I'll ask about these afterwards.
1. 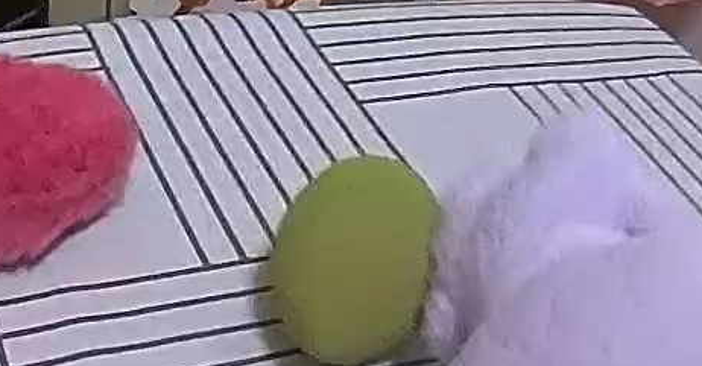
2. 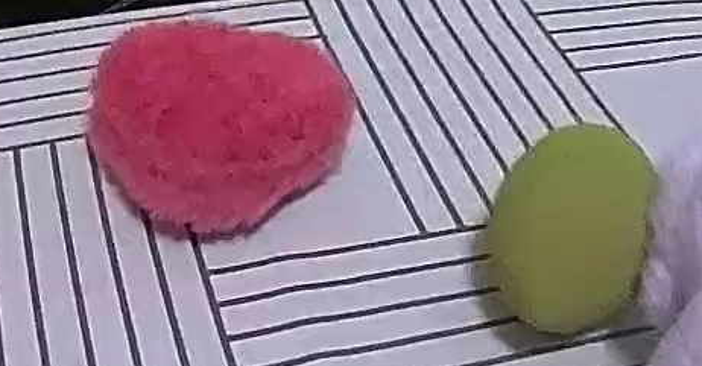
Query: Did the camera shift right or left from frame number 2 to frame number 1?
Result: right
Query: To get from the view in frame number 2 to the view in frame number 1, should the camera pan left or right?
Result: right
